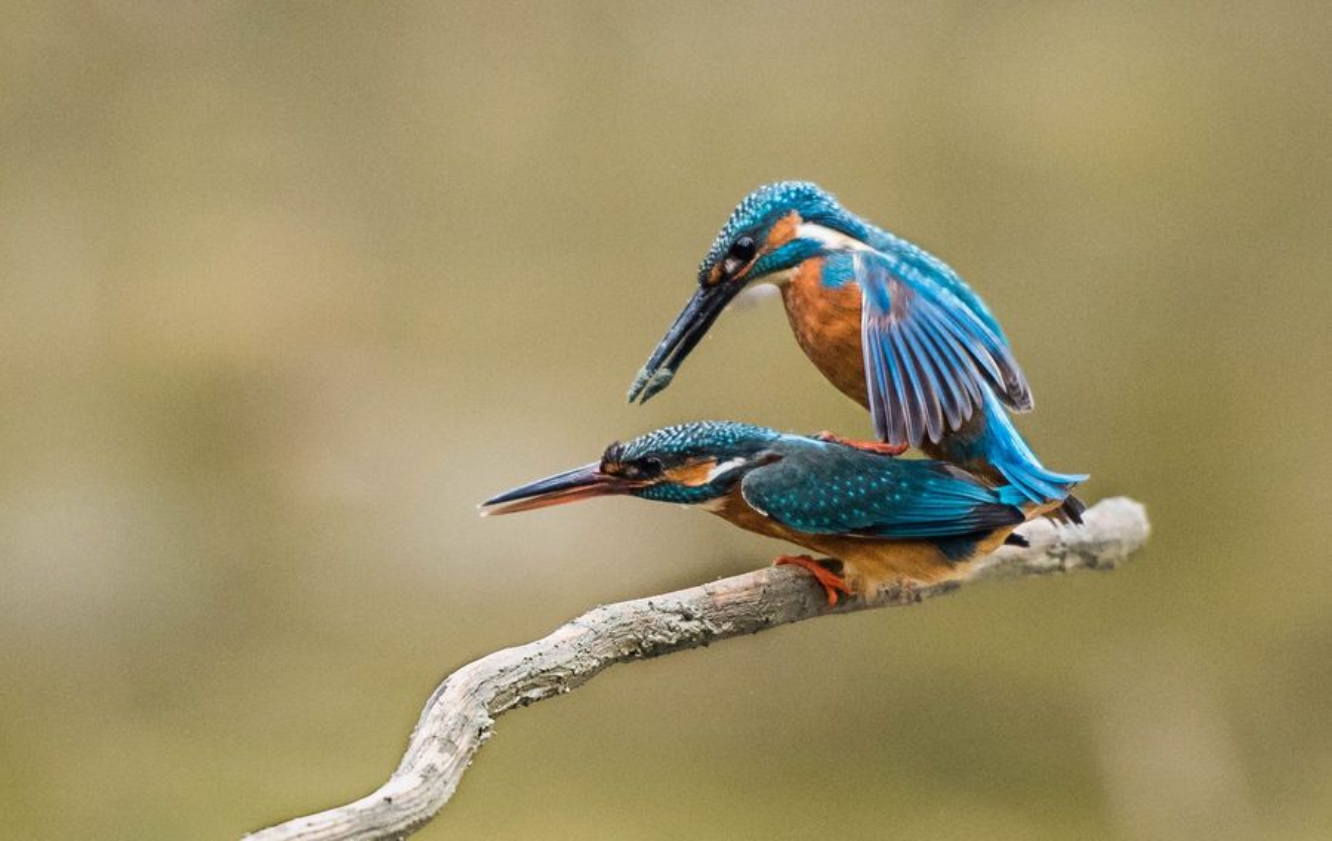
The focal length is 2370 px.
**Question:** If you measured the kingfisher @ 805,501 with a tape, what would you get along its longest side, in centimetres?
**Answer:** 15.5 cm

**Question:** From the camera, how far is the kingfisher @ 805,501, in centimetres?
**Answer:** 67.1 cm

